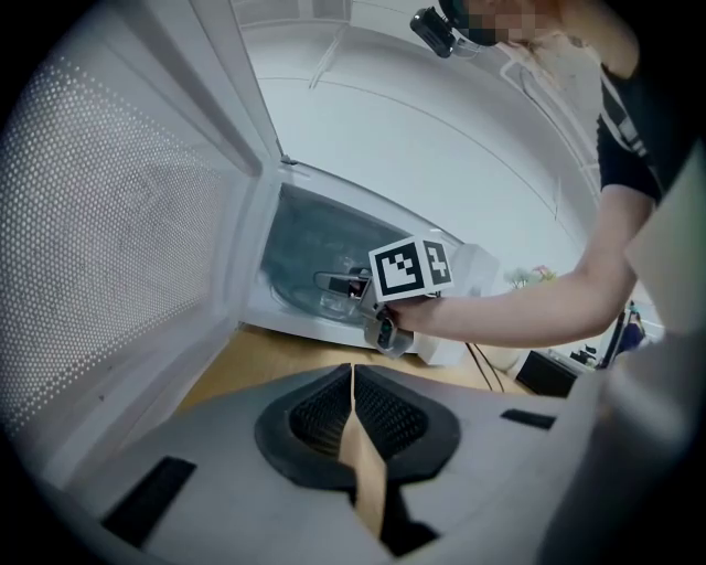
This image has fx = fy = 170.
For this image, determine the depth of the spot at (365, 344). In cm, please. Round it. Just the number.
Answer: 28
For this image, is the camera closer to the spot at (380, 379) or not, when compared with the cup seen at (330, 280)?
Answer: Yes.
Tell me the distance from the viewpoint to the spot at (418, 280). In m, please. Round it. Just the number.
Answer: 0.17
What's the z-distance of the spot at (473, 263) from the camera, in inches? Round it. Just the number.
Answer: 10
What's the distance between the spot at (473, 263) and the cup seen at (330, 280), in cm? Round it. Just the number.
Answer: 25
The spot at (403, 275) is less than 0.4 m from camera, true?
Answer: Yes.
